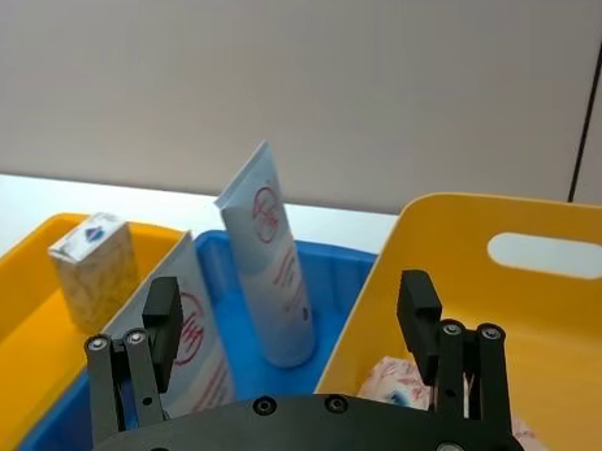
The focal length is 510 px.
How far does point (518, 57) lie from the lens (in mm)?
417

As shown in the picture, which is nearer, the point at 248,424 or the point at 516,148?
the point at 248,424

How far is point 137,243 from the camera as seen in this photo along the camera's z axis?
464mm

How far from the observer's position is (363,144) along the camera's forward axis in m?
0.52

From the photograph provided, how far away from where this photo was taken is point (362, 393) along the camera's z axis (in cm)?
30.0

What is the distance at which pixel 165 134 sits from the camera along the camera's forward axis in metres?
0.60

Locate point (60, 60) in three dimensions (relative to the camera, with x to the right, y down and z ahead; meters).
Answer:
(-0.281, -0.193, 0.579)

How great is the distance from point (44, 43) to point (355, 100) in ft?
1.21

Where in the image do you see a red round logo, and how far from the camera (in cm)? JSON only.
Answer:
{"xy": [191, 339], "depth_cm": 26.4}

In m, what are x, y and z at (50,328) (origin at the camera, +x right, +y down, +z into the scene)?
(-0.236, 0.097, 0.463)

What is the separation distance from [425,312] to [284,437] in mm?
77

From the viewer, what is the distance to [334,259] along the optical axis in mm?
400

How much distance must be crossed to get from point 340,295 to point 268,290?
3.93 inches

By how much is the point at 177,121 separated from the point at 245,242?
31.0cm

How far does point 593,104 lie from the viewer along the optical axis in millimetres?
427

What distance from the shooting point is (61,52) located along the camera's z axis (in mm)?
571

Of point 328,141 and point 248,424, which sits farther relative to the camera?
point 328,141

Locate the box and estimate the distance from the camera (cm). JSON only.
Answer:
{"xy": [397, 386], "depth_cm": 28.9}

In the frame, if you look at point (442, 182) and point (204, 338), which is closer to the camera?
point (204, 338)
